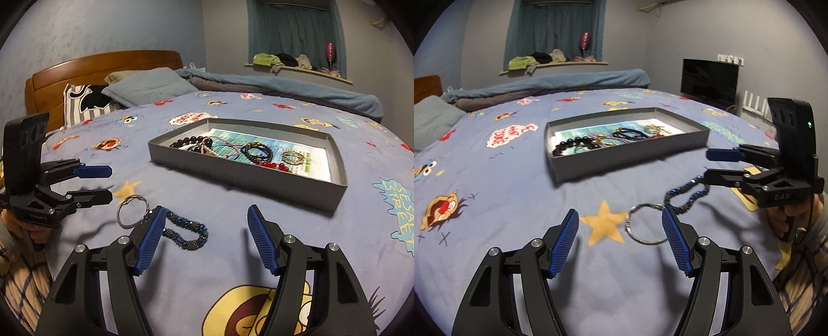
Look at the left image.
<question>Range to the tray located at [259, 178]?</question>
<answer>around 16.4 cm</answer>
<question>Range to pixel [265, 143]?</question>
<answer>around 29.6 cm</answer>
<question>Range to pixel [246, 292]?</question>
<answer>around 8.9 cm</answer>
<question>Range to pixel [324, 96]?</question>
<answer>around 78.7 cm</answer>
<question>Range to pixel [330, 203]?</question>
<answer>around 12.4 cm</answer>
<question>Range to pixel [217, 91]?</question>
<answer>around 121.1 cm</answer>
